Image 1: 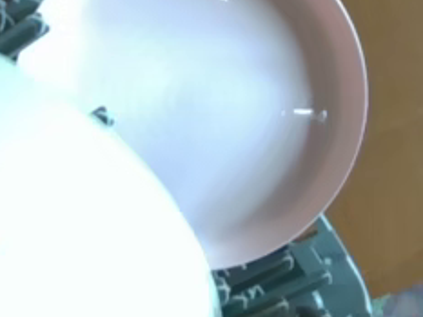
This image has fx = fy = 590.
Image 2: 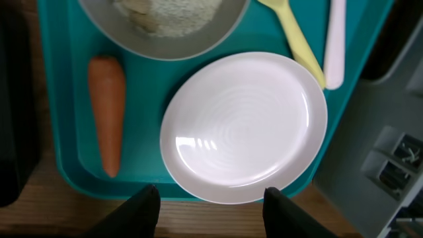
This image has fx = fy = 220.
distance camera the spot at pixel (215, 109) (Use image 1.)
about 33.5 centimetres
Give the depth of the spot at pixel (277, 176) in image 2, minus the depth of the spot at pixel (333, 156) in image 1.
-5.2 centimetres
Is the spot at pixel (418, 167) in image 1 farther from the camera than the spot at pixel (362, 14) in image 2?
yes
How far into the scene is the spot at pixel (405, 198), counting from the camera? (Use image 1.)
about 79.4 centimetres
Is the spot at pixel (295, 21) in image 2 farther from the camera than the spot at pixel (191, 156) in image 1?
no
